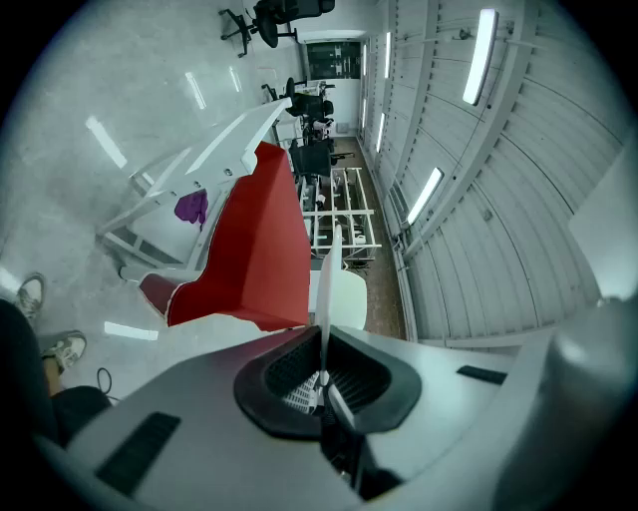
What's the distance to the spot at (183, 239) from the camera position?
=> About 0.41 m.
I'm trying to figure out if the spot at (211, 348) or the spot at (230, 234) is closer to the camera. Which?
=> The spot at (230, 234).
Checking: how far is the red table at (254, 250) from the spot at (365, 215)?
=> About 3.59 m.
